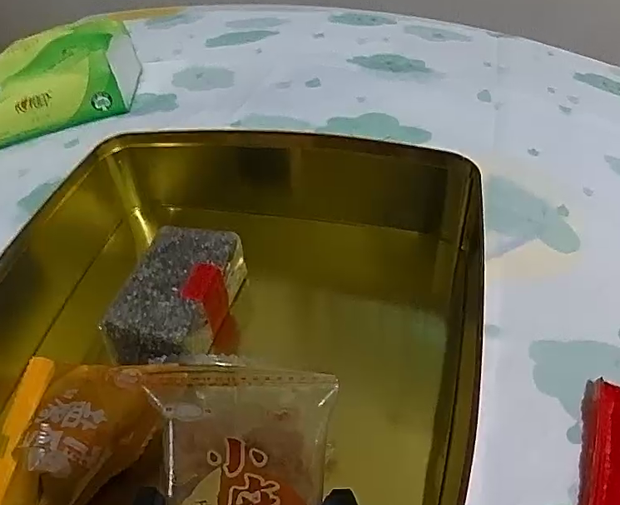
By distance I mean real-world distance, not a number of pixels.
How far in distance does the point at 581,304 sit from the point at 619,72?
0.353 metres

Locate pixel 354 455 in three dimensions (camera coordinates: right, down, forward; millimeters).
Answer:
(16, 68, 164)

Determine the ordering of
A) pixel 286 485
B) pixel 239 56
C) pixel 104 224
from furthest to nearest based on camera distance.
pixel 239 56
pixel 104 224
pixel 286 485

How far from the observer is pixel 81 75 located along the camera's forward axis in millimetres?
337

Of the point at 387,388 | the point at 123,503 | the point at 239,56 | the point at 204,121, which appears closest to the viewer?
the point at 123,503

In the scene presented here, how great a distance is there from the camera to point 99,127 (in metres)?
0.357

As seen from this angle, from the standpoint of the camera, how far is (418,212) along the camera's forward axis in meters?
0.230

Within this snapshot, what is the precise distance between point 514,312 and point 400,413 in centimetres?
7.3

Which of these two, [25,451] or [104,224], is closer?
[25,451]

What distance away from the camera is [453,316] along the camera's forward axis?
8.08 inches

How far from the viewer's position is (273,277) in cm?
22.6

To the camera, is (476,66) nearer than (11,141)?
No

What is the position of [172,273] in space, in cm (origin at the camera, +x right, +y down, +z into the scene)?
(-5.3, 0.7, 19.3)

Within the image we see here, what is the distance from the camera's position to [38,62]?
0.342 metres

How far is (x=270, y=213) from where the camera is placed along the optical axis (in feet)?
0.830

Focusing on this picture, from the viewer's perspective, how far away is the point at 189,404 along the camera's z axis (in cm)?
12.8

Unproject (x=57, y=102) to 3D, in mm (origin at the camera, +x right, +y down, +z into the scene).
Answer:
(-182, -122, 344)

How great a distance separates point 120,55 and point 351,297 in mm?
290

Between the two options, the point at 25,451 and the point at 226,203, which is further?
the point at 226,203

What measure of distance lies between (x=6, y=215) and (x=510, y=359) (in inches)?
11.67

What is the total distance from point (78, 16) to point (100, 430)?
1.680 metres

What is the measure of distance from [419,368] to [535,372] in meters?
0.048

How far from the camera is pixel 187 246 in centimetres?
20.4
